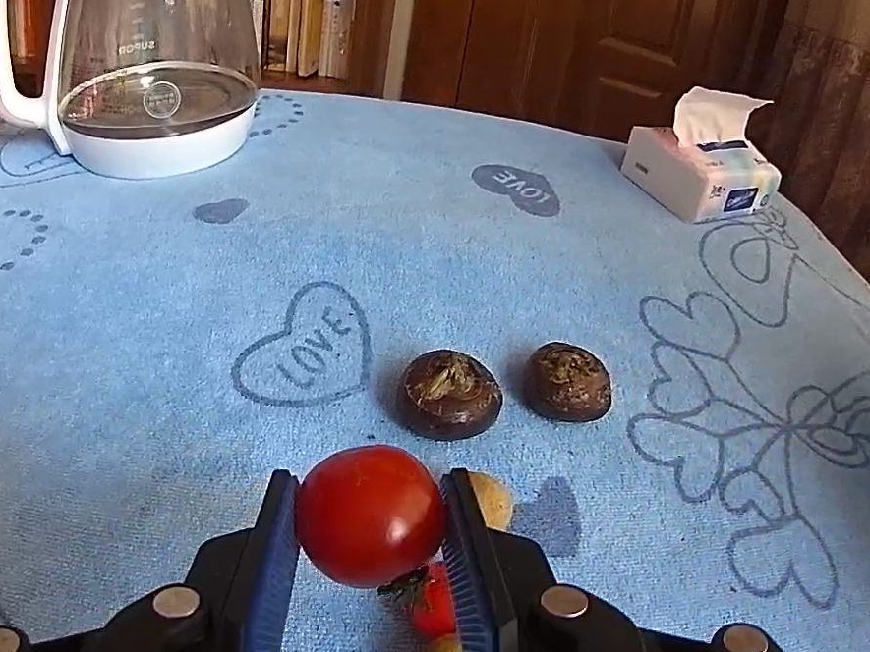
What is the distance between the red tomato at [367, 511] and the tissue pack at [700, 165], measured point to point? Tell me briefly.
They're about 43.0 cm apart.
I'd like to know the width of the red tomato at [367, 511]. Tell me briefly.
I'd estimate 2.8 cm.
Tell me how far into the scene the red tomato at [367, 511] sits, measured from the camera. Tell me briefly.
The red tomato at [367, 511] sits about 10.8 cm away.
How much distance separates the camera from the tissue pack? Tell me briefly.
About 41.0 cm.
